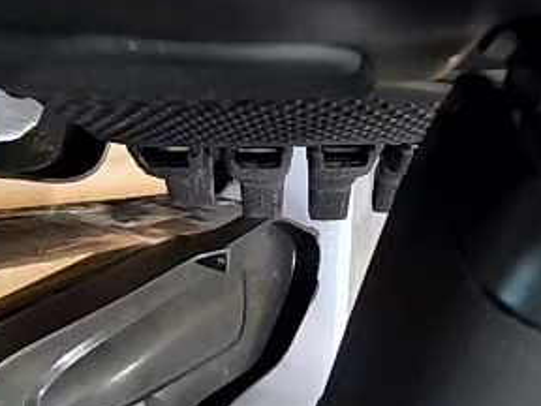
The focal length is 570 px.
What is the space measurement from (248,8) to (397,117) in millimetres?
42

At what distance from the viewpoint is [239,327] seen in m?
0.372

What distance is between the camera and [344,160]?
12.8cm

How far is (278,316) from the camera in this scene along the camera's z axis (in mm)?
408

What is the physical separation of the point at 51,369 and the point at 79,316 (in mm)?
27

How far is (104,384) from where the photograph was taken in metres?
0.291

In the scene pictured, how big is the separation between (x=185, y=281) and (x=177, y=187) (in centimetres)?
19.3

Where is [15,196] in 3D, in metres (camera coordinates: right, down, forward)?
(-0.131, -0.002, 0.303)

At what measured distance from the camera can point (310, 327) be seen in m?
0.441

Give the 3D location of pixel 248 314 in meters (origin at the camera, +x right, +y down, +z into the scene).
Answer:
(-0.014, 0.077, 0.378)

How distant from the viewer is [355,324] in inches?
2.54

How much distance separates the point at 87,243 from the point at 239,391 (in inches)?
5.92

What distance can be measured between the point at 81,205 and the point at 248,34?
307mm

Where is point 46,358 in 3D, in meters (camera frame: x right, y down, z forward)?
(-0.103, 0.072, 0.261)

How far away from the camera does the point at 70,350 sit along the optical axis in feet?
0.890

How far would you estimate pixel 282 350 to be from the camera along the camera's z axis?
0.400 metres

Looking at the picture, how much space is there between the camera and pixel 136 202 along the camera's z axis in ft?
1.191

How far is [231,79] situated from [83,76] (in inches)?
0.64
